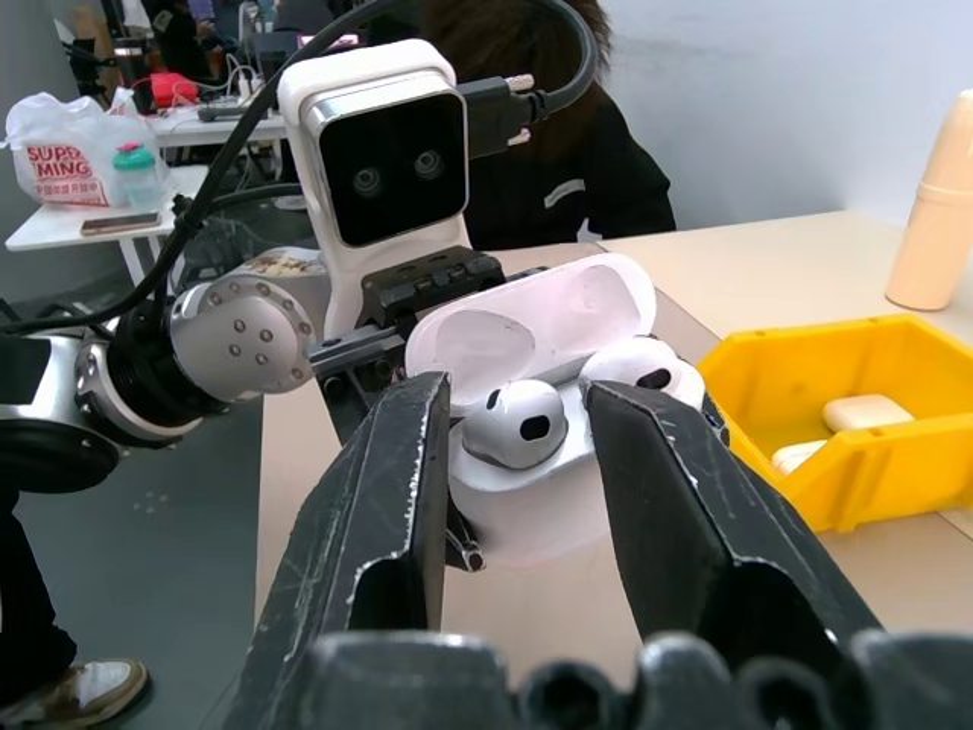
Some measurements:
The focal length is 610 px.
[request] Jaw opening for the earbud at (x=514, y=423)?
[reply] 0.7 inches
[request] The open white case at (x=532, y=514) — depth?
A. 4.4 inches
B. 2.4 inches
C. 1.3 inches
D. 0.7 inches
[reply] A
[request] Can you tell how far the earbud at (x=514, y=423) is from the camera?
A. 2.7 inches
B. 4.2 inches
[reply] B
